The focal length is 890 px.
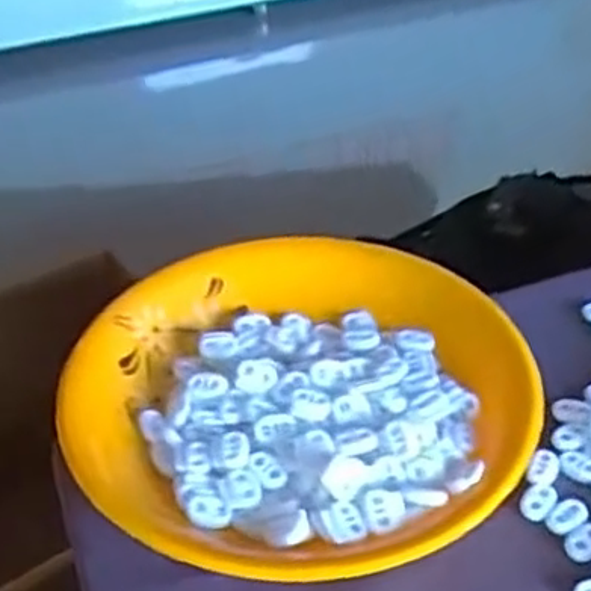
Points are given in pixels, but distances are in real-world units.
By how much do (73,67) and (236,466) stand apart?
6.784 feet

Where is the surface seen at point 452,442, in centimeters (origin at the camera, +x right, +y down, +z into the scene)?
(7.9, 7.4, 44.4)

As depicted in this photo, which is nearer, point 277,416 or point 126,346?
point 277,416

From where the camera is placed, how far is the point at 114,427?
462 mm

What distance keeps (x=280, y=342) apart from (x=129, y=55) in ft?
8.153

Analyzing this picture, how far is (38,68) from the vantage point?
7.488ft

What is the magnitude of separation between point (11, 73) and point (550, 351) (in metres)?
1.998

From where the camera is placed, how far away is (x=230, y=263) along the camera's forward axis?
1.831 feet

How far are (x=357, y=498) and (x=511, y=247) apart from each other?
0.571 m

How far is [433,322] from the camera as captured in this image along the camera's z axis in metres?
0.532

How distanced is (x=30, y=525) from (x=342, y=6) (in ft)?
6.237

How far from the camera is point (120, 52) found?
2748mm

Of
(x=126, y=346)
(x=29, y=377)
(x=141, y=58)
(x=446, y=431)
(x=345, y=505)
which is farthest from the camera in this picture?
(x=141, y=58)

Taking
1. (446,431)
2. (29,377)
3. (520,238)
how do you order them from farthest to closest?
(29,377), (520,238), (446,431)

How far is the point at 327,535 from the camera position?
0.404m

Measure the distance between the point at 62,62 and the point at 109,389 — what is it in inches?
78.14

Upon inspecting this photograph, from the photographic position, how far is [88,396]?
0.459m

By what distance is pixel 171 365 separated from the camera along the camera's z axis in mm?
522

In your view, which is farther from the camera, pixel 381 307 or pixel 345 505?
pixel 381 307

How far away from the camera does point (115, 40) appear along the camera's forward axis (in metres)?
2.647

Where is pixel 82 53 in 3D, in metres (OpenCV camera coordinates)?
(-0.524, -0.594, 2.255)

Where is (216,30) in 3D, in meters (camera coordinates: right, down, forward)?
(-0.233, -0.786, 2.719)

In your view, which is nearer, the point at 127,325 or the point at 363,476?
the point at 363,476
